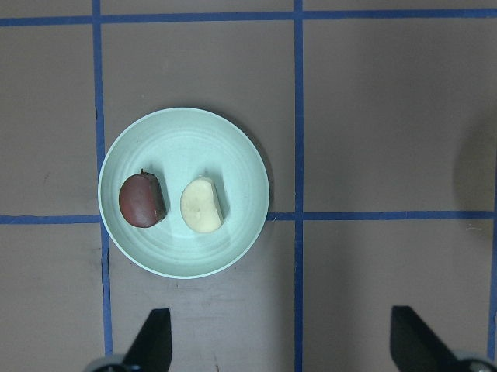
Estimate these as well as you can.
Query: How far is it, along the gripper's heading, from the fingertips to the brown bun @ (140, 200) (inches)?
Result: 9.7 inches
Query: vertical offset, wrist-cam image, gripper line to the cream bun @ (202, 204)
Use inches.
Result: up 0.5 inches
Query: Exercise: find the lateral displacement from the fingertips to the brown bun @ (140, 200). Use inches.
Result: left 5.3 inches
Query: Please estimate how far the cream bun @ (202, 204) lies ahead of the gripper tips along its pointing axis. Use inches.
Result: 9.6 inches
